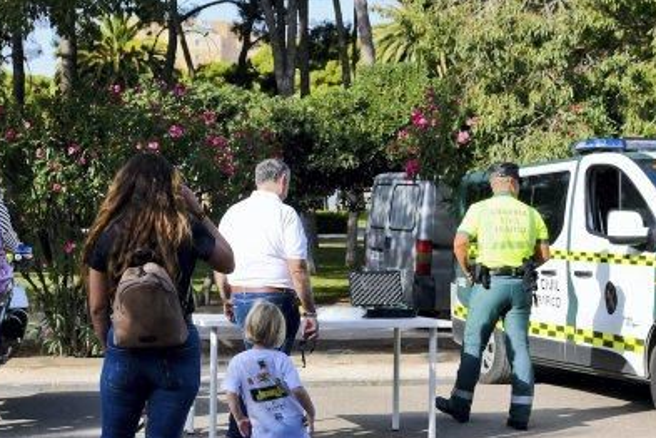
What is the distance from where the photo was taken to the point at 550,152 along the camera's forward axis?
17.4 meters

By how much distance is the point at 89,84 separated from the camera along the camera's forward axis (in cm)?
1411

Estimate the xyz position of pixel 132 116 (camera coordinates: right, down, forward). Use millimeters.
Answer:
(-1824, -958, 13628)

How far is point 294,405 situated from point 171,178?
1503 mm

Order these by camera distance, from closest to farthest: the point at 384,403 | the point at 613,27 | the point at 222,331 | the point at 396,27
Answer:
the point at 222,331
the point at 384,403
the point at 613,27
the point at 396,27

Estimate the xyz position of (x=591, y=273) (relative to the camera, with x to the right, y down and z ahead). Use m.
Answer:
(1.94, 0.40, 10.84)

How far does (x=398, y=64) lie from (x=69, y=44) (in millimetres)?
13809

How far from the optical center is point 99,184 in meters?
13.3

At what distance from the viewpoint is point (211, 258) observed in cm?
585

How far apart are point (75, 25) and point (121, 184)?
958 centimetres

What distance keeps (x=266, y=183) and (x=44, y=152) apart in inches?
218

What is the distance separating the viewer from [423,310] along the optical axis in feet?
59.2

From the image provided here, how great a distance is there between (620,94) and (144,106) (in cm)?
664

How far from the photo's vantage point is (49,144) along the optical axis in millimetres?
13452

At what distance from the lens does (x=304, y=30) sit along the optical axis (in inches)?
1509

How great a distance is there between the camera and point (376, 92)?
2814 centimetres

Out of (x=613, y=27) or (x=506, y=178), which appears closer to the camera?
(x=506, y=178)

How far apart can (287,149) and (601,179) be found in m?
17.9

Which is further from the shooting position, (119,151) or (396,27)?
(396,27)

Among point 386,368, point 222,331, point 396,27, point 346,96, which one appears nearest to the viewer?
point 222,331

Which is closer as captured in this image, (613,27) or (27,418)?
(27,418)

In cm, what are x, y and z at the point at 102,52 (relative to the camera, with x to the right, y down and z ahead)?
(-305, -225, 1975)

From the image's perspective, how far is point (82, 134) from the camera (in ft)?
44.1
